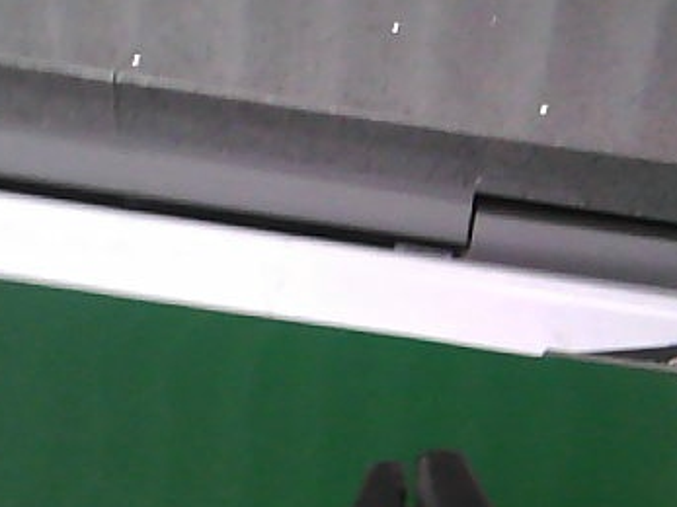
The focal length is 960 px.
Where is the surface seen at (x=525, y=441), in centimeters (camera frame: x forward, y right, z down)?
(38.0, 7.5, 7.6)

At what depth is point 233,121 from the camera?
597 mm

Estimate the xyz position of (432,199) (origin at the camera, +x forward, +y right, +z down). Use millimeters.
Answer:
(614, 60, -34)

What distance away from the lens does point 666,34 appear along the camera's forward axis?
2.511ft

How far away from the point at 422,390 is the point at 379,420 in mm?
27

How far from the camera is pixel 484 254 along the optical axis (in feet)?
2.06

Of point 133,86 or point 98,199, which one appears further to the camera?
point 98,199

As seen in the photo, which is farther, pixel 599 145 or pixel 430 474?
pixel 599 145

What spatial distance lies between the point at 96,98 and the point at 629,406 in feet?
1.23

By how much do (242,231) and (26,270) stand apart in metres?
0.14

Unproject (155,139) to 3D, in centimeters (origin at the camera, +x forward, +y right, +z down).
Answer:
(61.3, -11.4, -7.1)

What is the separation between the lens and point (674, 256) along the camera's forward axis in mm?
602

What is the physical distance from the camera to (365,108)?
1.937 feet

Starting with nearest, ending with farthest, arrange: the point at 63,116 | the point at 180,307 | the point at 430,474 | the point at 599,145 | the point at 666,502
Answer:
the point at 430,474, the point at 666,502, the point at 180,307, the point at 599,145, the point at 63,116

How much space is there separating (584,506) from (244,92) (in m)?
0.34

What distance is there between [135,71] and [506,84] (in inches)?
9.48

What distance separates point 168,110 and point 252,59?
0.08 metres

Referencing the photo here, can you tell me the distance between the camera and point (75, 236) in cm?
62.2

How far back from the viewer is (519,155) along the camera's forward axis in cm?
57.2

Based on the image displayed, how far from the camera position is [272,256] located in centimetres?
61.9

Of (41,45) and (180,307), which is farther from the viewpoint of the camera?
(41,45)

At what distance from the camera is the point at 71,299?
44.5cm

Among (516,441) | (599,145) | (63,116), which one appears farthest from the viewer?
(63,116)
